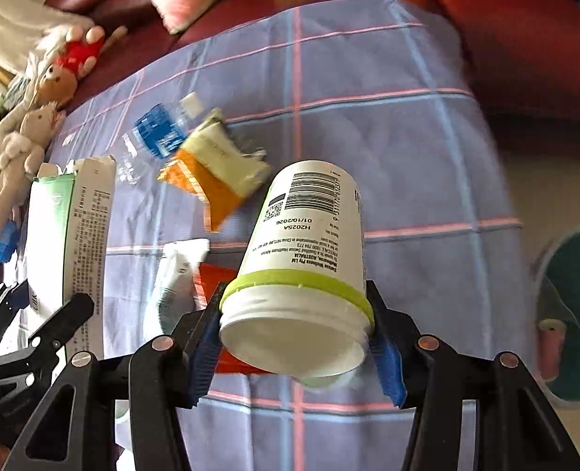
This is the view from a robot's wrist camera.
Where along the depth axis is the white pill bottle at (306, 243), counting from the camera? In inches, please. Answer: 3.7 inches.
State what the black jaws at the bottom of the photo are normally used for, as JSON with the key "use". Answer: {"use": "gripping and holding objects"}
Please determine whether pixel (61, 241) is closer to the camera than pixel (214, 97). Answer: Yep.
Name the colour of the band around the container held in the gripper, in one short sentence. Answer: The band is lime green.
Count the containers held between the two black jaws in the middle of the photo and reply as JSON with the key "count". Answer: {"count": 1}
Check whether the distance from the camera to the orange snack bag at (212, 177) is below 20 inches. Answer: Yep.
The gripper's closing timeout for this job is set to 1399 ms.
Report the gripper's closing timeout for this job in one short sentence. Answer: The closing timeout is 1399 ms.
